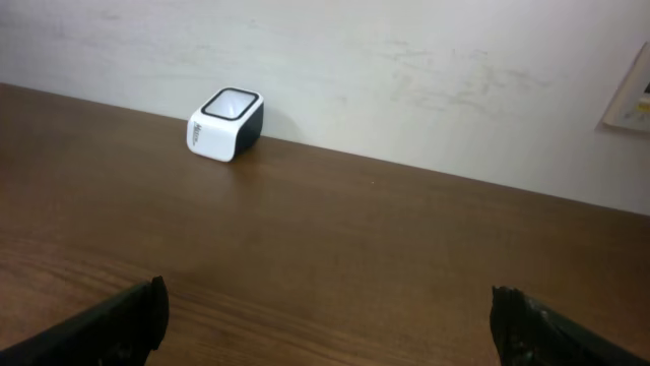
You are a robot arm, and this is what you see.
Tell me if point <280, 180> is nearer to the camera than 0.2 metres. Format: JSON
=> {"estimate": false}
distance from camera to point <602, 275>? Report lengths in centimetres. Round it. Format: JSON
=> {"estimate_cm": 41}
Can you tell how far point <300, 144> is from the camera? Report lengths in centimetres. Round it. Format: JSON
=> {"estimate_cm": 64}
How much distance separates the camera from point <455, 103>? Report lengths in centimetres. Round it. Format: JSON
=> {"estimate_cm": 54}
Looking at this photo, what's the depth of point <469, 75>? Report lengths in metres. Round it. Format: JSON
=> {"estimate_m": 0.52}
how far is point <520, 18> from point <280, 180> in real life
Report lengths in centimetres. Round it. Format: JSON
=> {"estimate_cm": 42}
